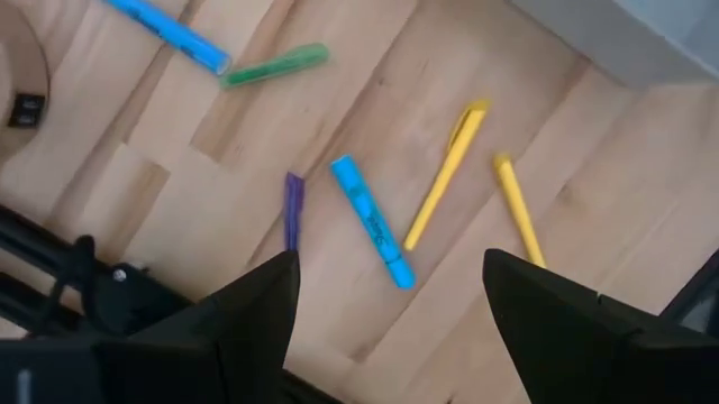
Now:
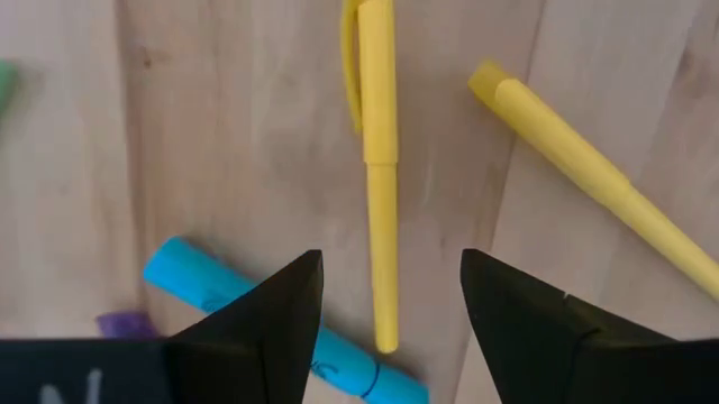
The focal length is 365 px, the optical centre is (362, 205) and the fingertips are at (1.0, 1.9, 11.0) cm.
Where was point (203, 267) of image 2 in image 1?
[358, 174]
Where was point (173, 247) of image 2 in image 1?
[350, 160]
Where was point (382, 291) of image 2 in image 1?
[422, 218]
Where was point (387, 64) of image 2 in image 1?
[471, 136]
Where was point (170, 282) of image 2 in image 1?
[342, 174]
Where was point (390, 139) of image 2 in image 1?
[458, 162]
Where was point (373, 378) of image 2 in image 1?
[397, 257]
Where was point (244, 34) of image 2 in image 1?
[423, 94]
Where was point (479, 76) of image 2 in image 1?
[499, 155]
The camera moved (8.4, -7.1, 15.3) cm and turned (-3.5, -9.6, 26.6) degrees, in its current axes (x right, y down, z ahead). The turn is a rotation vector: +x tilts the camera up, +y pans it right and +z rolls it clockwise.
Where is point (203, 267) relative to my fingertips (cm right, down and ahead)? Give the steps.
Match in image 1: (358, 174)
Lens distortion: small
Corrected for the turn = (358, 174) rotated by (3.5, 9.6, -26.6) degrees = (399, 143)
Disparity in x = 399 − 203 = 196 px
Pixels from centre = 399 − 362 = 37 px
Depth = (focal length × move right − pixels from centre × move ahead) ÷ disparity = (365 × 8.4 − 37 × 15.3) ÷ 196 = (3066 − 566.1) ÷ 196 = 2499.9 ÷ 196 = 12.8 cm
Right of the camera = (x − centre x) × depth ÷ focal length = (203 − 362) × 12.8 ÷ 365 = -5.6 cm
Down from the camera = (y − centre y) × depth ÷ focal length = (267 − 205) × 12.8 ÷ 365 = 2.2 cm
From the fingertips = (right, down, depth) − fingertips = (-5.6, 2.2, 12.8) − (1.0, 1.9, 11.0) = (-6.6, 0.3, 1.8) cm
Between the fingers? no
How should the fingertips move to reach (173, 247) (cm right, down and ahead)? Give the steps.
Match in image 1: (350, 160)
Lens distortion: small
Corrected for the turn = (350, 160) rotated by (3.5, 9.6, -26.6) degrees = (385, 134)
Disparity in x = 385 − 173 = 212 px
Pixels from centre = 385 − 362 = 23 px
Depth = (focal length × move right − pixels from centre × move ahead) ÷ disparity = (365 × 8.4 − 23 × 15.3) ÷ 212 = (3066 − 351.9) ÷ 212 = 2714.1 ÷ 212 = 12.8 cm
Right of the camera = (x − centre x) × depth ÷ focal length = (173 − 362) × 12.8 ÷ 365 = -6.6 cm
Down from the camera = (y − centre y) × depth ÷ focal length = (247 − 205) × 12.8 ÷ 365 = 1.5 cm
From the fingertips = (right, down, depth) − fingertips = (-6.6, 1.5, 12.8) − (1.0, 1.9, 11.0) = (-7.6, -0.4, 1.8) cm
Between the fingers? no
